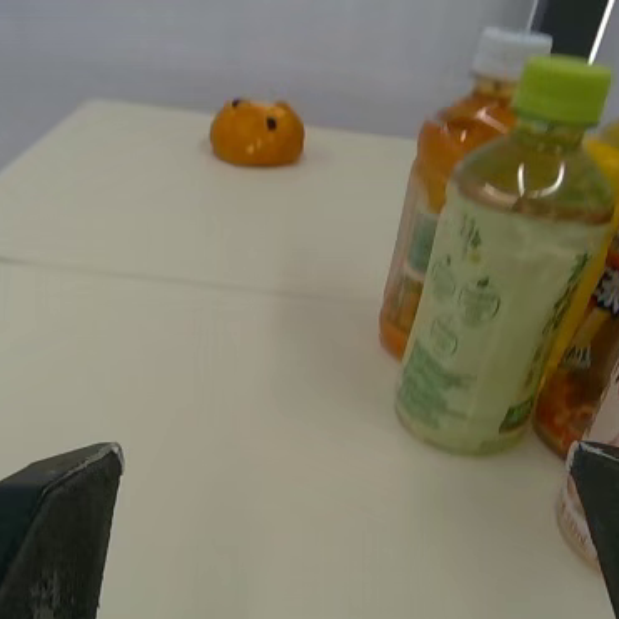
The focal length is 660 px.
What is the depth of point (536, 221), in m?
0.235
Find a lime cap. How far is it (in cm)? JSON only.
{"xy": [563, 87], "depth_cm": 22.1}
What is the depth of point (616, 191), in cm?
27.6
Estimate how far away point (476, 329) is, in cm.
26.3
